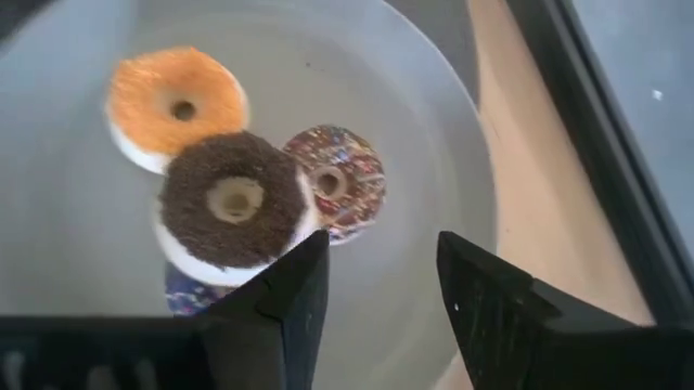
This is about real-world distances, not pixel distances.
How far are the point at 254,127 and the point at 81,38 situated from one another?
6.7 cm

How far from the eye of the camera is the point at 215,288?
119 millimetres

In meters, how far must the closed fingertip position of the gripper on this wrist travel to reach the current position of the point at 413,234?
0.05

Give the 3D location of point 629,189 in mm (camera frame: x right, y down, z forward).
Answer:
(157, -3, 194)

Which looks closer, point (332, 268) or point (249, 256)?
point (249, 256)

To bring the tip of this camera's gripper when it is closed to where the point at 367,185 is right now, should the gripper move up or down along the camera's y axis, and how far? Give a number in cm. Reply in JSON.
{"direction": "up", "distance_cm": 2.2}

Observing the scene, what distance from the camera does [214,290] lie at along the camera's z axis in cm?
11.9

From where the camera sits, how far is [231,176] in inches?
4.34

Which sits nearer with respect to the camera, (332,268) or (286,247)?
(286,247)

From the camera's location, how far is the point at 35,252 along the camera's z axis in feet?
0.40

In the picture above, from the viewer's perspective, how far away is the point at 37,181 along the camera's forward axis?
0.12 m

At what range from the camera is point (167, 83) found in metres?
0.12

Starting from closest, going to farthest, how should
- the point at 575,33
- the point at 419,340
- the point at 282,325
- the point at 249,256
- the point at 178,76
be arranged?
the point at 282,325
the point at 249,256
the point at 178,76
the point at 419,340
the point at 575,33

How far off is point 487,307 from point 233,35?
14.5cm

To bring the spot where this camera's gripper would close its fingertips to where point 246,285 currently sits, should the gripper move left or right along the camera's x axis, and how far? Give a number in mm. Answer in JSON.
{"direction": "left", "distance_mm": 30}

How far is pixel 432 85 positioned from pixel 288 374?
13.5 cm

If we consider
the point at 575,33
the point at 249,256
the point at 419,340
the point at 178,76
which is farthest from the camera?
the point at 575,33

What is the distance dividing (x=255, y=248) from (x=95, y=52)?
0.10 meters

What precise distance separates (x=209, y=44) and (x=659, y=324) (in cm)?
28.1

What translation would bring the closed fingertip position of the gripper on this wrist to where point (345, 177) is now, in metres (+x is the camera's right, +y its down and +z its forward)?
(-0.011, -0.025, 0.030)

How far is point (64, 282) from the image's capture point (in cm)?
12.4

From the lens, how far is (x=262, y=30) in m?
0.16

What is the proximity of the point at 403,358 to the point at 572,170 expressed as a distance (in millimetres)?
146

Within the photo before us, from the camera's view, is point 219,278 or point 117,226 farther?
point 117,226

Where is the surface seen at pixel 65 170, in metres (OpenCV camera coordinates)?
(-0.104, -0.009, 0.129)

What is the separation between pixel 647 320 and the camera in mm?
200

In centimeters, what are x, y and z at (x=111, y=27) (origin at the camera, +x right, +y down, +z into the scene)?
(-8.8, -6.2, 13.1)
